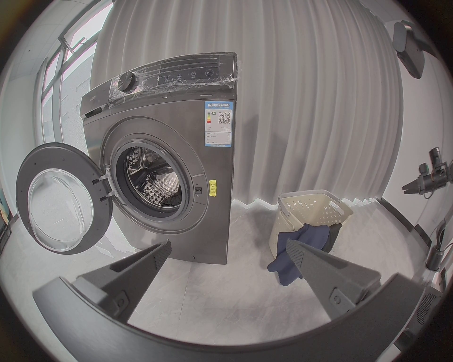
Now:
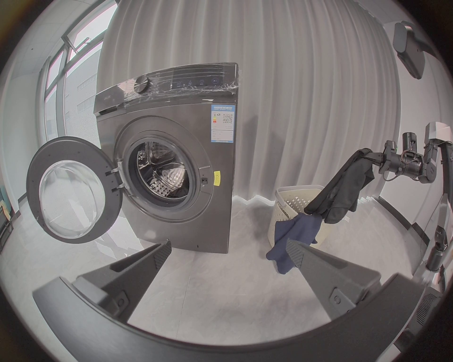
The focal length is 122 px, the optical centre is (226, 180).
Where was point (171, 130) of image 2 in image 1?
[160, 133]
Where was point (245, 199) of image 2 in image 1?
[244, 203]
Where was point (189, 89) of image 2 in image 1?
[178, 83]
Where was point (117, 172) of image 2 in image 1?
[106, 179]
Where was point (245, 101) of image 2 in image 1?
[244, 100]
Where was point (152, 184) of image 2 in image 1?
[145, 189]
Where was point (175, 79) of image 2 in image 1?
[163, 73]
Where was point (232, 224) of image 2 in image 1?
[231, 231]
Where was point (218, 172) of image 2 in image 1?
[213, 181]
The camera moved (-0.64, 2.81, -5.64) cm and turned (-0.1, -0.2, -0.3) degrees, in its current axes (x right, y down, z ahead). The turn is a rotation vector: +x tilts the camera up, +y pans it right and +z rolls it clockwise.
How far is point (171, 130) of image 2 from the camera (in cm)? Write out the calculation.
Same point in image 1: (160, 133)
Lens distortion: too large to triangulate
Depth by eye ≈ 35.6 cm
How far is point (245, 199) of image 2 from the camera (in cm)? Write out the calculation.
Same point in image 1: (244, 203)
Lens distortion: small
Corrected for the turn = (244, 203) rotated by (0.1, 0.2, 0.3) degrees = (244, 203)
Disparity in y = 203 - 199 = 4 px, too small to triangulate
Depth by eye ≈ 112.7 cm
